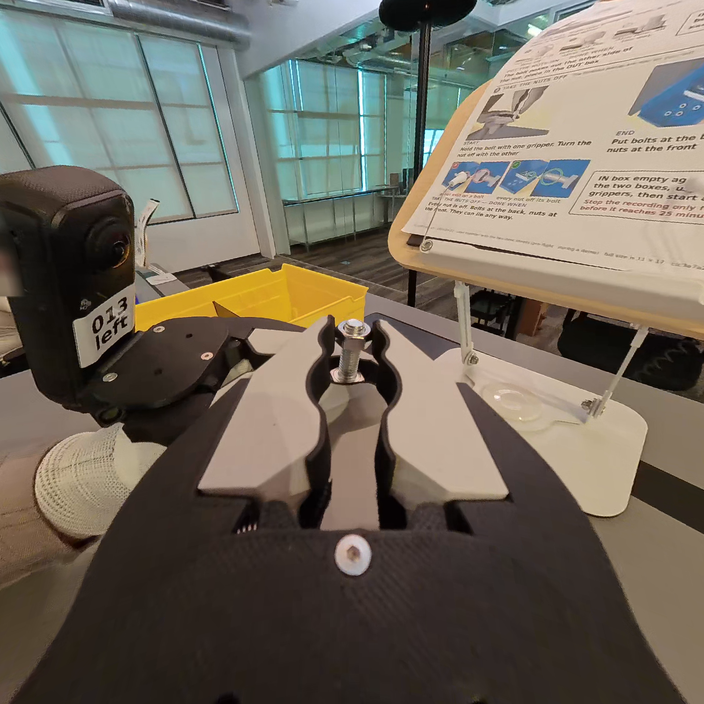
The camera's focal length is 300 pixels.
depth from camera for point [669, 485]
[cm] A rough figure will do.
25 centimetres
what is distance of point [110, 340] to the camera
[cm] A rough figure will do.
15 centimetres
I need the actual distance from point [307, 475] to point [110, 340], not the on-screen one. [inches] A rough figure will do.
6 inches
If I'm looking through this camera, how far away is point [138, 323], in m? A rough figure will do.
0.41 metres
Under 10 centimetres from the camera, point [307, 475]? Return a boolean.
true
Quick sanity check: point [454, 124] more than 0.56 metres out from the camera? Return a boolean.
false
